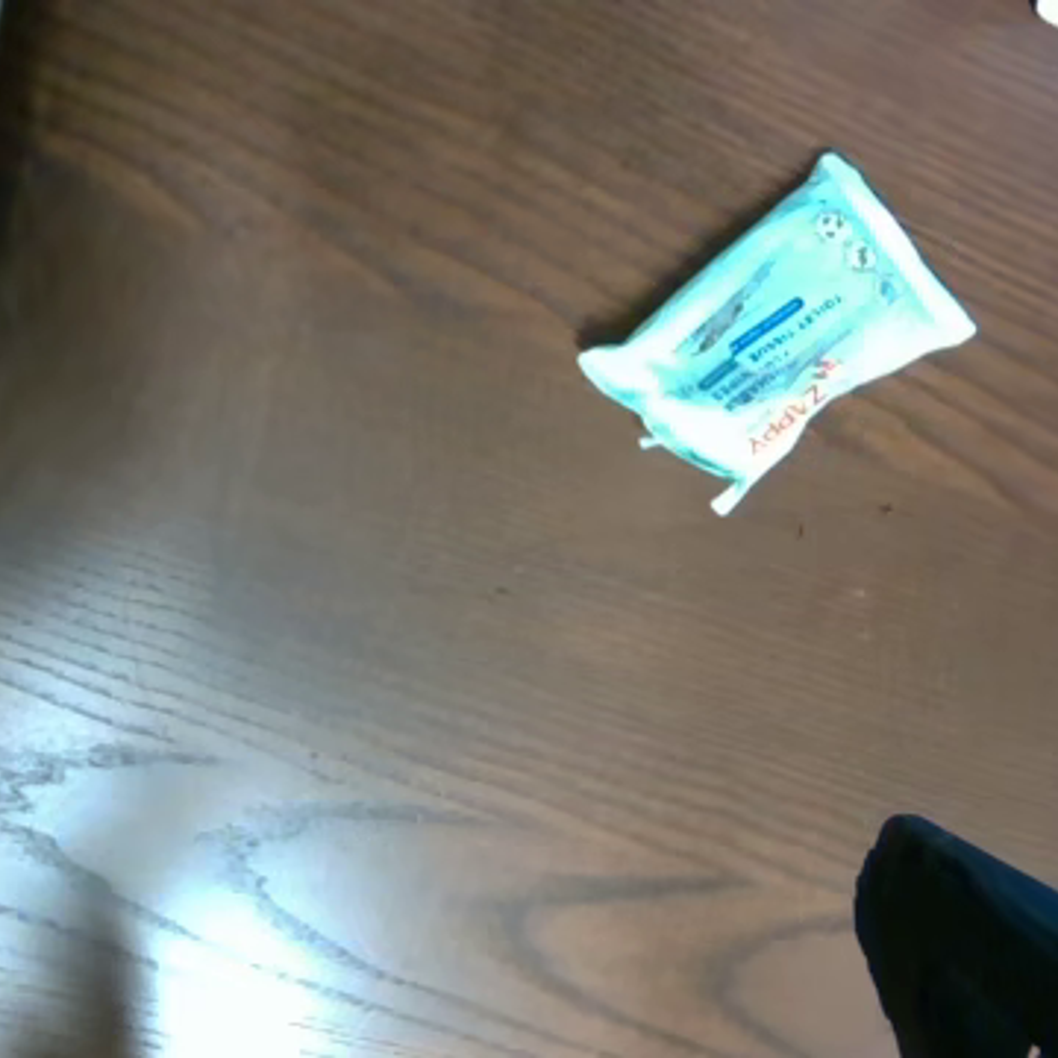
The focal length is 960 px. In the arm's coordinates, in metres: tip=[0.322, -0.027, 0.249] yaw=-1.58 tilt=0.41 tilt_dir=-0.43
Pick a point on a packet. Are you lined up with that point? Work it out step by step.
Packet: at (821, 307)
Spot straight below the gripper: (271, 562)
Error right in the image ≈ 0.193 m
Error up in the image ≈ 0.095 m
Image right, in the arm's axes = (cos(yaw), sin(yaw)) = (cos(-1.58), sin(-1.58)) = (-0.009, -1.000)
Image up, in the arm's axes = (-sin(yaw), cos(yaw)) = (1.000, -0.009)
Move = error right × image right + error up × image up = 0.193 × (-0.009, -1.000) + 0.095 × (1.000, -0.009) = (0.093, -0.194) m
New position = tip + move = (0.322, -0.027) + (0.093, -0.194) = (0.415, -0.221) m
Length of the move = √(0.093² + (-0.194)²) = 0.215 m
Lined up (within 0.02 m)? 0.215 ≥ 0.02, so no
